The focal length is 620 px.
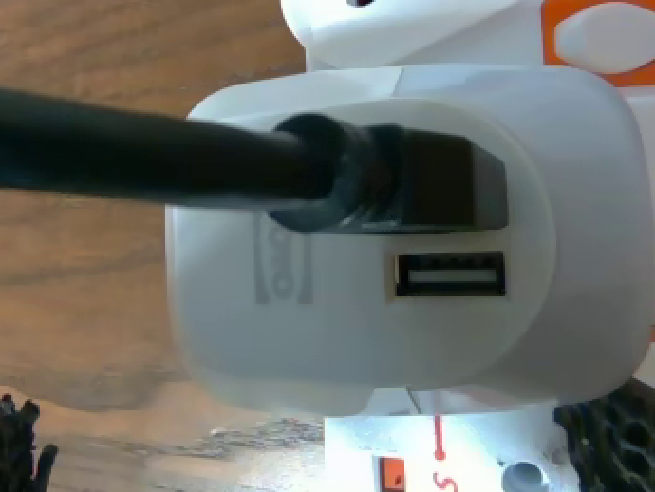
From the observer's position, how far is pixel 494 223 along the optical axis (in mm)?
66

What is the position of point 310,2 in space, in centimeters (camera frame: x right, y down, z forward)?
(-0.3, -4.5, 11.2)

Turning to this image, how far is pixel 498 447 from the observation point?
0.108 m

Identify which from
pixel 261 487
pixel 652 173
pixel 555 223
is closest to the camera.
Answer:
pixel 555 223

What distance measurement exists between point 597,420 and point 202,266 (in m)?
0.057

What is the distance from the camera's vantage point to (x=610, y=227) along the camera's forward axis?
7.3 centimetres

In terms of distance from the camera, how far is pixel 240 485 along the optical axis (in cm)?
15.5

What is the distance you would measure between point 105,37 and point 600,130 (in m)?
0.138

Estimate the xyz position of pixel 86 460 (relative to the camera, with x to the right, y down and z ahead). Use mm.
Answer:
(-68, 61, 172)

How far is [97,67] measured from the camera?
0.166 m

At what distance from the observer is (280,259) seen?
3.29 inches

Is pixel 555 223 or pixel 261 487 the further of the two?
pixel 261 487

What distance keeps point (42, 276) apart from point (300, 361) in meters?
0.122

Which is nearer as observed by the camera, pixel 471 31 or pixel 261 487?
pixel 471 31

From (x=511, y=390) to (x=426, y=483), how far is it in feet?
0.138

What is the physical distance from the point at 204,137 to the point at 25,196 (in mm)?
165

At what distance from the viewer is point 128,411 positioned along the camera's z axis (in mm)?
166

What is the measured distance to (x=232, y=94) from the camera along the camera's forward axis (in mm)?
94

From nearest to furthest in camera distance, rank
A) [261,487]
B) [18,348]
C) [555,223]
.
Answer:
[555,223]
[261,487]
[18,348]

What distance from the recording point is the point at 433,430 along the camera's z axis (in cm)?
11.1

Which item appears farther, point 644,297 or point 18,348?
point 18,348

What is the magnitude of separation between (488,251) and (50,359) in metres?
0.146

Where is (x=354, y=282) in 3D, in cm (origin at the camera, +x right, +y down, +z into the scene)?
(0.3, 0.5, 8.0)
